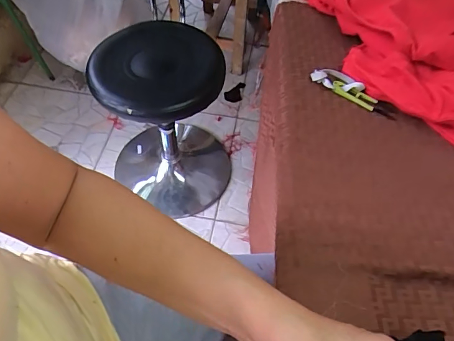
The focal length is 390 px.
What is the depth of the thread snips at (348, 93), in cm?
56.2
